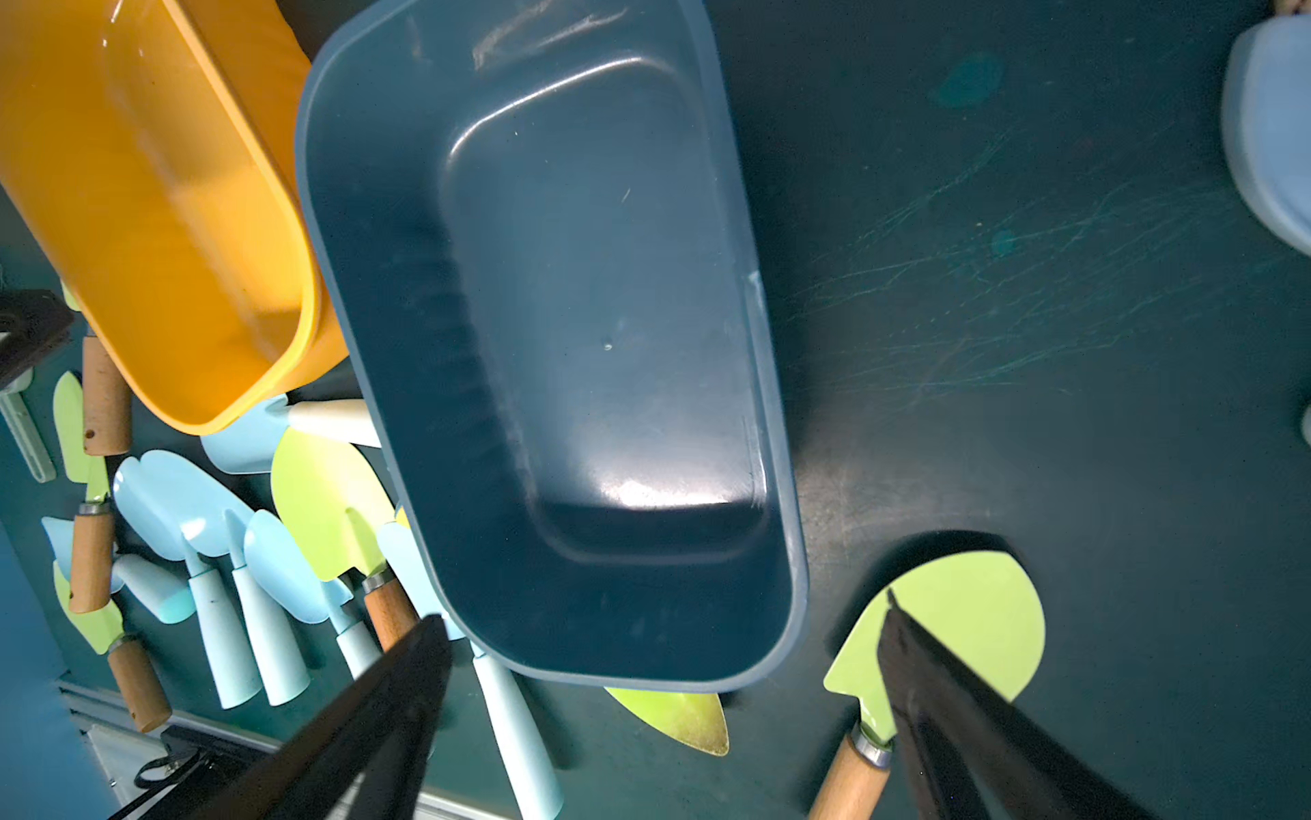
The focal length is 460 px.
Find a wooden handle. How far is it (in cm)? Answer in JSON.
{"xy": [134, 673], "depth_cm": 43.0}
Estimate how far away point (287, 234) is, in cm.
25.8
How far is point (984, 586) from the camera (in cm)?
19.5
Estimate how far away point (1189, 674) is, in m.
0.184
